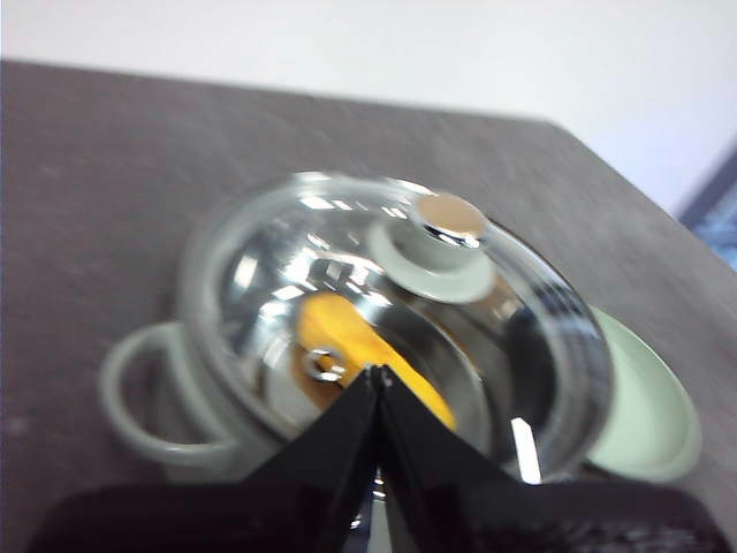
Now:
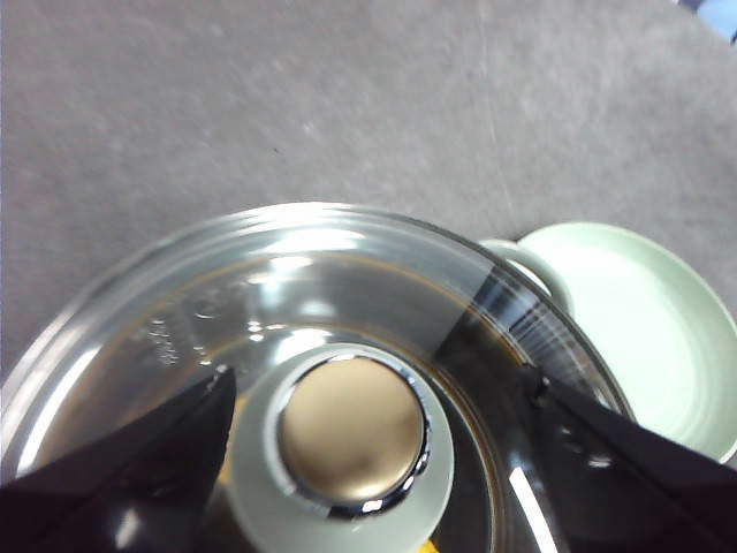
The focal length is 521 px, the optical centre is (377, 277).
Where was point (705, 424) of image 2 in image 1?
[662, 457]
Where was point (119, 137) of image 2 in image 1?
[247, 174]
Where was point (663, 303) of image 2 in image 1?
[633, 374]
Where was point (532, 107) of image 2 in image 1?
[540, 234]
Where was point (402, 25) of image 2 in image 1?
[451, 166]
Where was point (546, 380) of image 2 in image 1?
on the gripper
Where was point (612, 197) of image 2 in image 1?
[596, 301]
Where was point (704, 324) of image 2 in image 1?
[664, 393]
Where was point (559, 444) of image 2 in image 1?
on the gripper
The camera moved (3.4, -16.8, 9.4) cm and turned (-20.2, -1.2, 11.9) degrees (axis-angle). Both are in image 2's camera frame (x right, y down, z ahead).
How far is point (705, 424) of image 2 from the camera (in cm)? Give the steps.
Same point in image 1: (662, 457)
Lens distortion: small
With the camera's turn undone = (662, 457) rotated by (20.2, 1.2, -11.9) degrees = (677, 208)
Disparity in y = 208 - 424 = -216 px
Pixels from centre = 208 - 277 = -69 px
Depth = (focal length · move down - pixels from centre · move ahead) / disparity = (521 · (-16.8) - (-69) · 9.4) / (-216) = (-8752.8 - (-648.6)) / (-216) = -8104.2 / (-216) = 37.5 cm
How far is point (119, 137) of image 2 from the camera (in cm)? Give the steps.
Same point in image 1: (247, 174)
Lens distortion: small
With the camera's turn undone = (247, 174) rotated by (20.2, 1.2, -11.9) degrees = (200, -4)
Disparity in y = -4 - 137 = -141 px
Pixels from centre = -4 - 277 = -281 px
Depth = (focal length · move down - pixels from centre · move ahead) / disparity = (521 · (-16.8) - (-281) · 9.4) / (-141) = (-8752.8 - (-2641.4)) / (-141) = -6111.4 / (-141) = 43.3 cm
